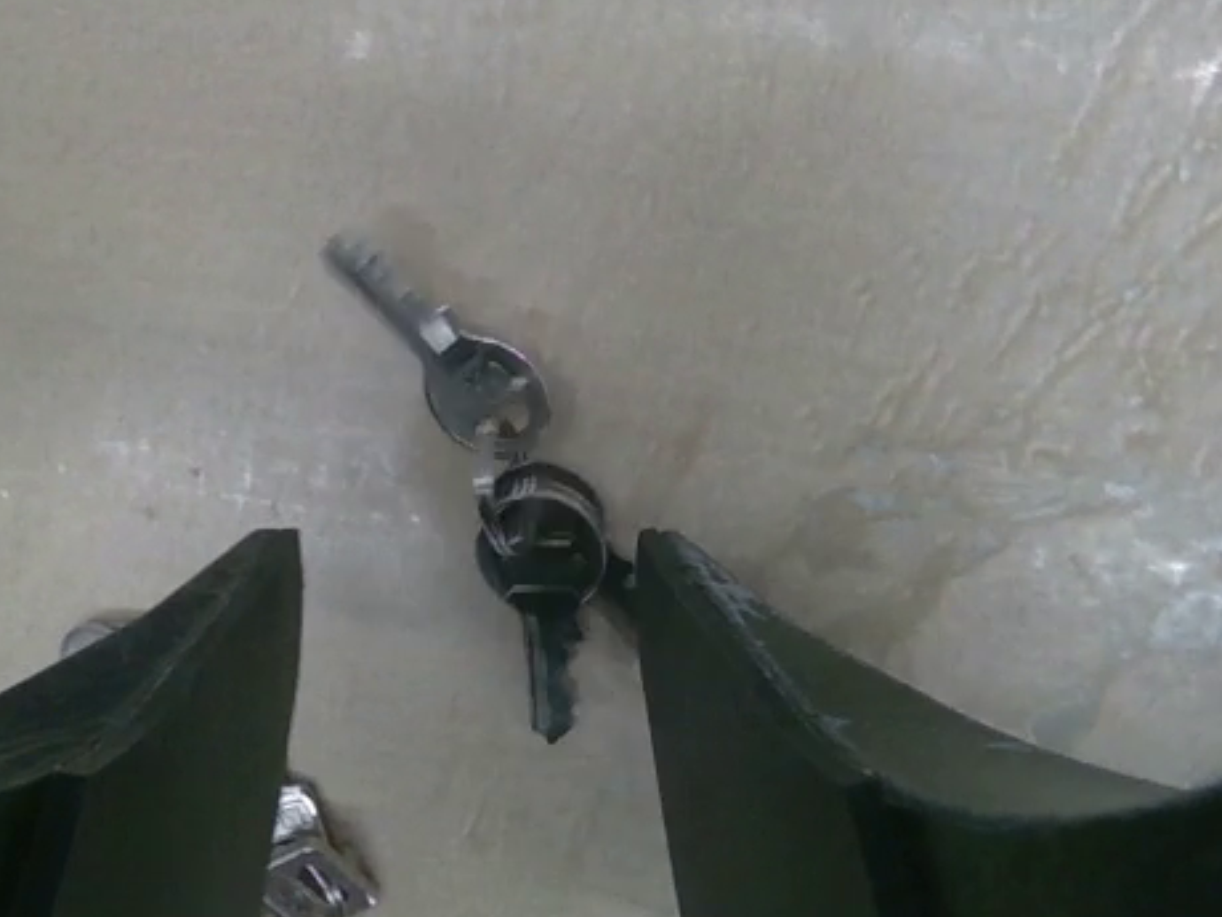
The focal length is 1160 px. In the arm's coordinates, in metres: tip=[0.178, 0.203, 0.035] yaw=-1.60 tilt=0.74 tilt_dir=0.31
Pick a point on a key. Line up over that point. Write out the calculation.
Key: at (482, 378)
Going straight down, the gripper lands at: (504, 536)
Gap right in the picture ~ -0.004 m
Gap up in the picture ~ 0.022 m
Picture right, in the arm's axes = (cos(yaw), sin(yaw)) = (cos(-1.60), sin(-1.60)) = (-0.029, -1.000)
Picture up, in the arm's axes = (-sin(yaw), cos(yaw)) = (1.000, -0.029)
Move = gap right * picture right + gap up * picture up = -0.004 * (-0.029, -1.000) + 0.022 * (1.000, -0.029) = (0.022, 0.003) m
Goal = tip + move = (0.178, 0.203) + (0.022, 0.003) = (0.200, 0.206) m
Length of the move = sqrt(0.022**2 + 0.003**2) = 0.022 m
Lined up already (within 0.02 m)? 0.022 >= 0.02, so no
